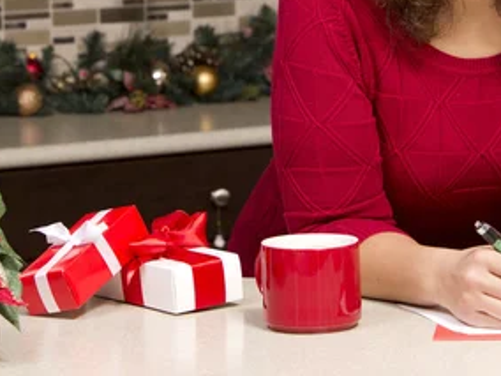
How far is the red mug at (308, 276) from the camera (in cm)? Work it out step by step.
Edge pixels: (256, 282), (360, 282)
Actual span ~ 10.9 cm
Apparent span = 360 - 256 = 104 px
Focal length ~ 2580 px
Depth = focal length * actual span / apparent span = 2580 * 10.9 / 104 = 270.4 cm
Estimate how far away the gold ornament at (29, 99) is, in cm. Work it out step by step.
Edge pixels: (29, 82), (29, 116)
Actual span ~ 7.1 cm
Apparent span = 116 - 82 = 34 px
Depth = focal length * actual span / apparent span = 2580 * 7.1 / 34 = 538.8 cm
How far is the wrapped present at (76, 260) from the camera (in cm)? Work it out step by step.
Edge pixels: (22, 272), (145, 238)
Actual span ~ 14.2 cm
Apparent span = sqrt((145 - 22)**2 + (272 - 238)**2) = 128 px
Depth = focal length * actual span / apparent span = 2580 * 14.2 / 128 = 286.2 cm
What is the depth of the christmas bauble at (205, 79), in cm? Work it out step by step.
Edge pixels: (205, 65), (205, 96)
Actual span ~ 6.8 cm
Apparent span = 96 - 65 = 31 px
Depth = focal length * actual span / apparent span = 2580 * 6.8 / 31 = 565.9 cm
